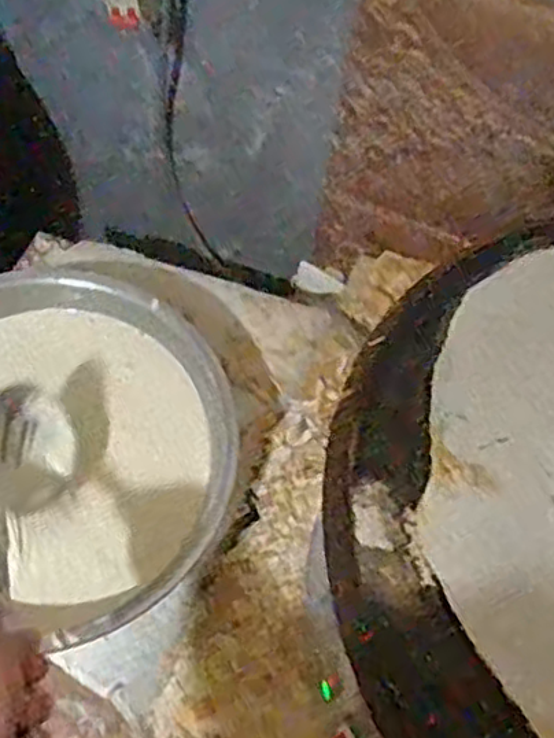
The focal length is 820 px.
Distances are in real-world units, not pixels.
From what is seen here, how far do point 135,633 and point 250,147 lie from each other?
577 mm

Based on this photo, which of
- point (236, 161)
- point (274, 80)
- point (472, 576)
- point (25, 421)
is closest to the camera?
point (472, 576)

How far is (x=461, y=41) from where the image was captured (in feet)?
2.44

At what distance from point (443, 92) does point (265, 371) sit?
0.36m

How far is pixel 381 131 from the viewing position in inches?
34.79

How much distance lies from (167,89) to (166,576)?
0.58 meters

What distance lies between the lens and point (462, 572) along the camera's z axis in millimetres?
528

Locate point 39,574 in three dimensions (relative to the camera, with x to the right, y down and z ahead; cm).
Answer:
(-21.5, 18.4, 74.8)

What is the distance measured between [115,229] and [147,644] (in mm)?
665

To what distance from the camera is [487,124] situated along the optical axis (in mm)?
801

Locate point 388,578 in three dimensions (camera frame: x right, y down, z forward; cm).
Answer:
(6.9, 12.9, 53.3)

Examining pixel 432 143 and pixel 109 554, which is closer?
pixel 109 554

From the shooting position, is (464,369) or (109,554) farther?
(109,554)

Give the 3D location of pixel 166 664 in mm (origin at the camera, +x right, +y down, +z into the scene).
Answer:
(-102, 268, 773)

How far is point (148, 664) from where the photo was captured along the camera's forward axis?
77.0 cm

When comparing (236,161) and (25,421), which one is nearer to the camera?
(25,421)

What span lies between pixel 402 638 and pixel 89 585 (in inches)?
13.20

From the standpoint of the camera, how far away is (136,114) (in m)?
1.03

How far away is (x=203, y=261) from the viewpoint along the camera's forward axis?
122.0 cm

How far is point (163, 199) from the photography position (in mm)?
1149

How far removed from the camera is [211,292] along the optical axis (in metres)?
0.98

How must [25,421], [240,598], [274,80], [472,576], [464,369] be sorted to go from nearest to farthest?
1. [472,576]
2. [464,369]
3. [25,421]
4. [240,598]
5. [274,80]

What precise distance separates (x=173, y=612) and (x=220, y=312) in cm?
34.5
